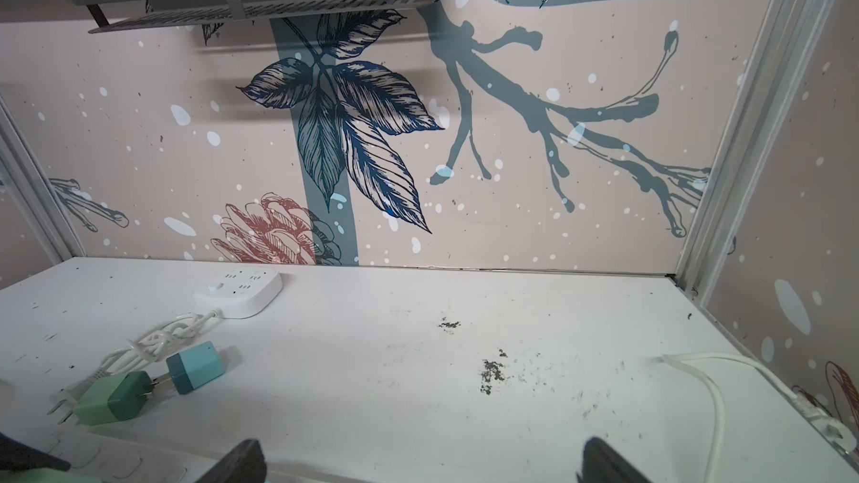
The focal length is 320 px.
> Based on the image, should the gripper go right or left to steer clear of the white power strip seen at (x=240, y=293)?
right
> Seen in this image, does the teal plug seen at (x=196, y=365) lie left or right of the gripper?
left
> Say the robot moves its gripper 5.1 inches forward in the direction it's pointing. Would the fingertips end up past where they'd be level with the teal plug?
no
